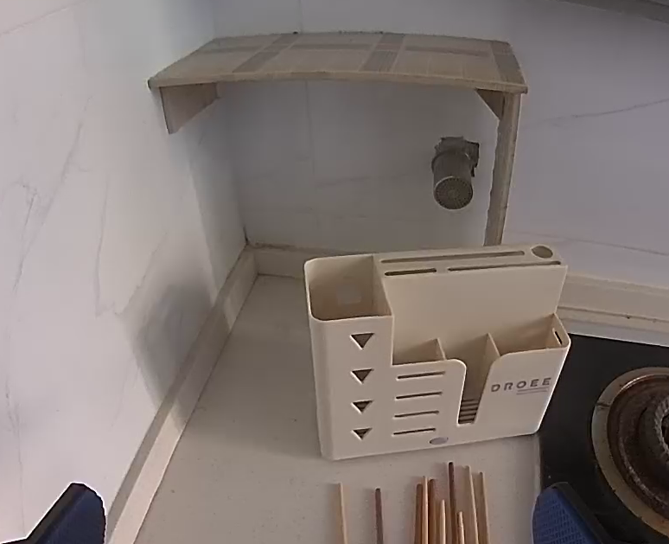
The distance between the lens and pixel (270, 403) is 19.6 inches.
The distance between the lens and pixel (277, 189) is 23.5 inches.
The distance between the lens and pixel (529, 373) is 15.6 inches.
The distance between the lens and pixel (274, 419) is 19.0 inches.
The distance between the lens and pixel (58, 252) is 12.0 inches.
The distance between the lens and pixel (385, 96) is 19.9 inches.
